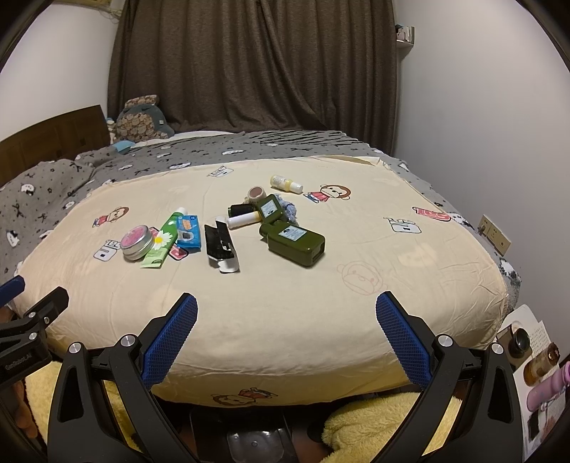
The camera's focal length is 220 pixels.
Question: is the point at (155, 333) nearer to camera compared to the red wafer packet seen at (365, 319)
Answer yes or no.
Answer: The camera can't see the red wafer packet from here.

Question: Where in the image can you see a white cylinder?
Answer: (243, 218)

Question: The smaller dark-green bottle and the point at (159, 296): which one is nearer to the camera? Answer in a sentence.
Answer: Of the smaller dark-green bottle and the point at (159, 296), the shallower in depth is the point at (159, 296).

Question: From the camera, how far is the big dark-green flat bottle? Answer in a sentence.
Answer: Along the camera's viewing axis, the big dark-green flat bottle is 0.304 meters out.

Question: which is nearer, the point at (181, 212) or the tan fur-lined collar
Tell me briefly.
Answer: This photo doesn't show any tan fur-lined collar.

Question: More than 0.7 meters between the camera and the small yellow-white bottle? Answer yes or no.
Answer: No

